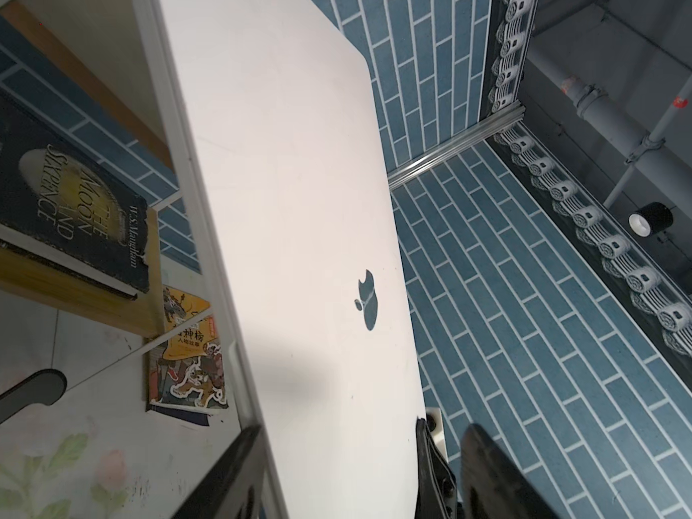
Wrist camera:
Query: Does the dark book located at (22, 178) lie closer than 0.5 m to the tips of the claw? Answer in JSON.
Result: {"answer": true}
